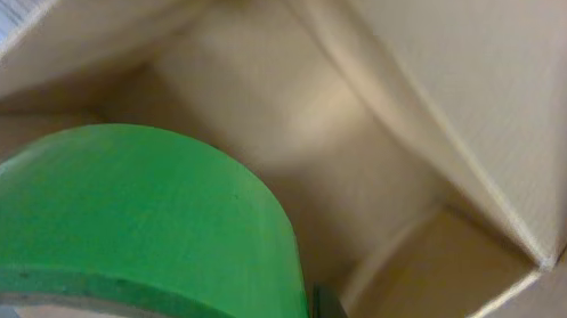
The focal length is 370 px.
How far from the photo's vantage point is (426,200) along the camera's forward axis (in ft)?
0.772

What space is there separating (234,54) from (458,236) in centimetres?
16.9

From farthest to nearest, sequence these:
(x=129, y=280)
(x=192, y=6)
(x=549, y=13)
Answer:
(x=192, y=6)
(x=549, y=13)
(x=129, y=280)

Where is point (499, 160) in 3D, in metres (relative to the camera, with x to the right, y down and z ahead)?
(0.082, 0.000, 0.137)

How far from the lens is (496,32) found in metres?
0.146

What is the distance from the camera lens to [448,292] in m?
0.172

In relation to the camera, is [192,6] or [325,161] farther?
[325,161]

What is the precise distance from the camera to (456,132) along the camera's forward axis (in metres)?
0.133

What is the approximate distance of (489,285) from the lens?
160 mm

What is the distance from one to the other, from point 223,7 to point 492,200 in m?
0.177

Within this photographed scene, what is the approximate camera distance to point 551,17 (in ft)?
0.518

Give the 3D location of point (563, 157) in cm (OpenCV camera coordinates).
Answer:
(11.4, -0.1, 14.5)

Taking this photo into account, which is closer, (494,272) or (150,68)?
(494,272)

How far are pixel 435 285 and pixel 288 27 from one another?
16.5 cm

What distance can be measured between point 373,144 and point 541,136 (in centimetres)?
9.9

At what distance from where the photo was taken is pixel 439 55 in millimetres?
136

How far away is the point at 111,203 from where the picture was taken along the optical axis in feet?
0.221
